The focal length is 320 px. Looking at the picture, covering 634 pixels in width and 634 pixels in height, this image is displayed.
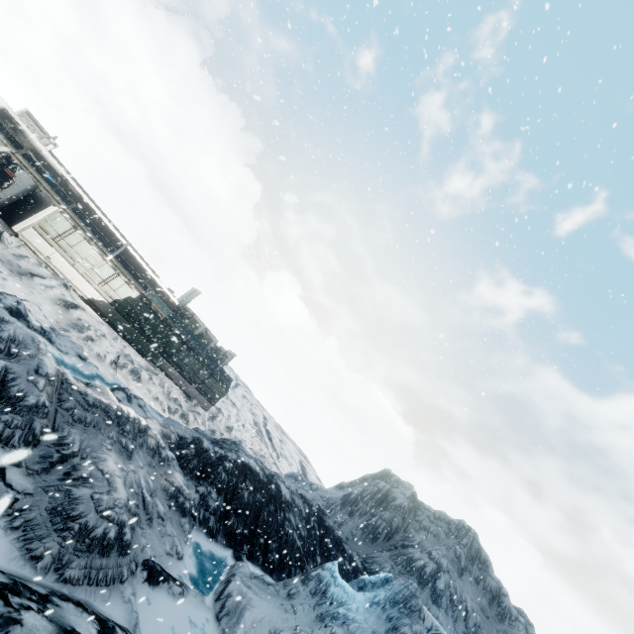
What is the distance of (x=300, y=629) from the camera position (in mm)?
10094

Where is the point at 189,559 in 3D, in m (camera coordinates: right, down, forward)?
(-4.28, 8.14, 10.66)

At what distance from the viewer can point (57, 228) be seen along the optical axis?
20.0m

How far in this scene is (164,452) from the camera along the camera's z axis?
12.4m

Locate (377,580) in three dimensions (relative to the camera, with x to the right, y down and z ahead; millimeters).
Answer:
(2598, 11214, 13516)

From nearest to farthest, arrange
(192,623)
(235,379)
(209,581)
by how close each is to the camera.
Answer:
(192,623) → (209,581) → (235,379)

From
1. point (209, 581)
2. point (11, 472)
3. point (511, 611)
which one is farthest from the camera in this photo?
point (511, 611)

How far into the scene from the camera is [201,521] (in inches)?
508

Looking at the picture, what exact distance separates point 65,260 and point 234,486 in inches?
701

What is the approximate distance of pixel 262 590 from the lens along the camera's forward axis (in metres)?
11.4

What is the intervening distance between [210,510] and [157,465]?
12.1ft

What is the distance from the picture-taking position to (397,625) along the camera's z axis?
1040 cm

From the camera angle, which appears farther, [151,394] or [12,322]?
[151,394]

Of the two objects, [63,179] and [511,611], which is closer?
[63,179]

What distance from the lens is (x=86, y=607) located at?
5453 millimetres

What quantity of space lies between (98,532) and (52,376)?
14.0 feet

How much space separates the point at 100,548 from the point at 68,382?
469 centimetres

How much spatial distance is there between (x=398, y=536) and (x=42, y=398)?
105ft

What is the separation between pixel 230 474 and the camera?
16109 mm

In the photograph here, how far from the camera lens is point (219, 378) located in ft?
93.0

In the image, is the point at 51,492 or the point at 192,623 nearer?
the point at 51,492

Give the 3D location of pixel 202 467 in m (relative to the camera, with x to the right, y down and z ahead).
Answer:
(-5.52, 7.25, 15.30)

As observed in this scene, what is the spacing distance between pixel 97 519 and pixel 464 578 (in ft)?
109
